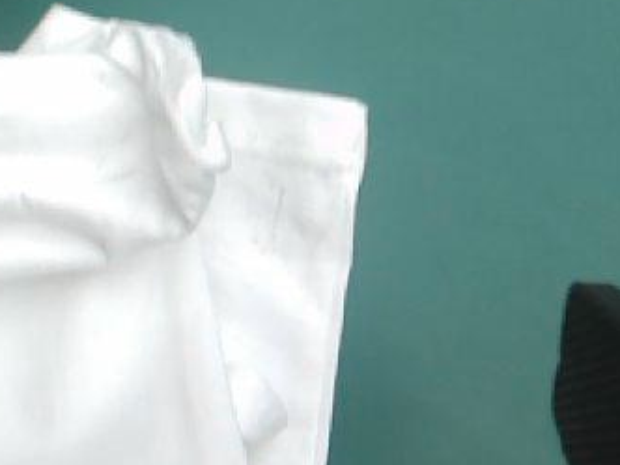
Q1. how far apart the surface at <219, 456> and the surface at <419, 275>
In centimeters, please. Round it.
A1. I get 8 centimeters.

Q2. The surface at <479, 335> is how far from the camera in centimeters? Round it.
A2. Roughly 28 centimeters from the viewpoint.

Q3. How far is the surface at <542, 150> from me, looking through this camera in centimeters? Round it.
A3. Estimated at 29 centimeters.

Q4. Please tell me the depth of the surface at <60, 79> as seen from the camera. In centimeters, please. Round it.
A4. 27 centimeters or so.

Q5. From where this photo was taken, how far away is the surface at <21, 303> in centimeters? Round it.
A5. Approximately 26 centimeters.

Q6. Estimate how far from the lens the surface at <219, 456> is. In centimeters, please. Round it.
A6. Approximately 27 centimeters.

